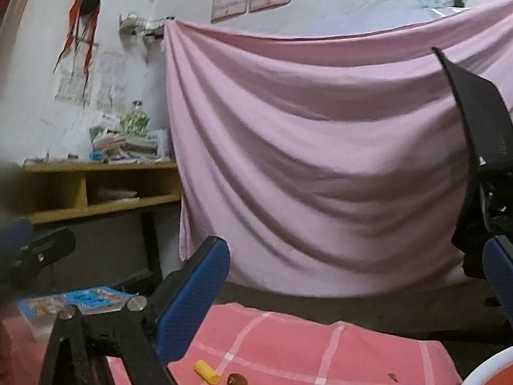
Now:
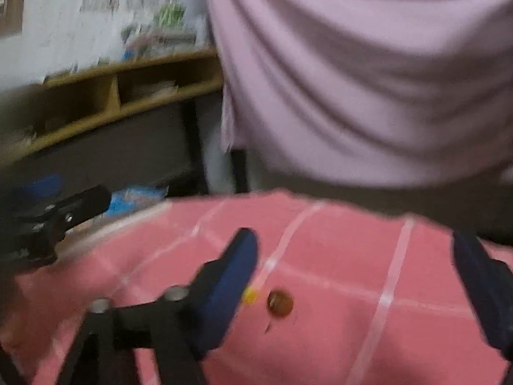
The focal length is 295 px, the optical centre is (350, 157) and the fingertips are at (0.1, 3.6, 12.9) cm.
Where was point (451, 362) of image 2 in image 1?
out of view
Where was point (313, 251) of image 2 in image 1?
[262, 348]
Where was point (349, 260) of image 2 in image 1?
[291, 354]
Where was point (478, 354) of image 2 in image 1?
out of view
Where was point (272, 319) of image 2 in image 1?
out of view
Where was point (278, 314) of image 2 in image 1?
out of view
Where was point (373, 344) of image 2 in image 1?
out of view
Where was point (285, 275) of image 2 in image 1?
[240, 365]
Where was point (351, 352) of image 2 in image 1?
out of view
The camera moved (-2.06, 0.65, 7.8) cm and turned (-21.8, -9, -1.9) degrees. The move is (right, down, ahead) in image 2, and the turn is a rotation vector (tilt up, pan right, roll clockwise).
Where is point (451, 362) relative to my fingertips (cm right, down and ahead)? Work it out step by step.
Same point in image 1: out of view, so can't triangulate
Depth by eye ≈ 14.7 cm
Right of the camera ≈ 6.5 cm
Down from the camera ≈ 13.2 cm
From the fingertips = (right, down, depth) - fingertips = (6.5, 13.2, 14.7) - (0.1, 3.6, 12.9) = (6.4, 9.6, 1.8) cm
Is that point where the fingertips would close? no
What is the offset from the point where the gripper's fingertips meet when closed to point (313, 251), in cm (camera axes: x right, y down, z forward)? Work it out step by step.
Same point in image 1: (262, 348)
Lens distortion: too large to triangulate
Depth by eye ≈ 25.4 cm
Right of the camera ≈ -3.4 cm
Down from the camera ≈ 8.5 cm
From the fingertips = (right, down, depth) - fingertips = (-3.4, 8.5, 25.4) - (0.1, 3.6, 12.9) = (-3.5, 4.9, 12.5) cm
Is that point where the fingertips would close? no
